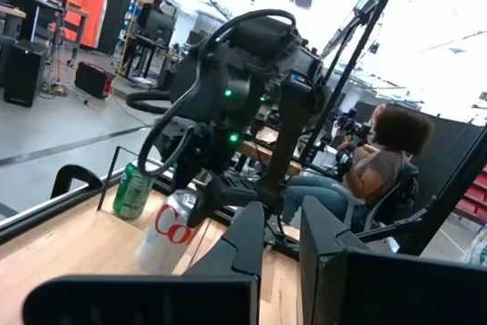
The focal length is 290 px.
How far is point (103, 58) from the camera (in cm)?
525.7
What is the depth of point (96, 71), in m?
4.05
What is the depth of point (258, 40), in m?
0.34
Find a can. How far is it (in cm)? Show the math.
Pixel: (160, 249)
Edge pixels: (154, 224), (188, 243)
Size in pixels = √((188 - 154)² + (243 - 224)²) = 39 px
Actual size ≈ 5.7 cm
Distance from the camera = focal length × actual size / size in pixels = 290 × 5.7 / 39 = 42.4 cm
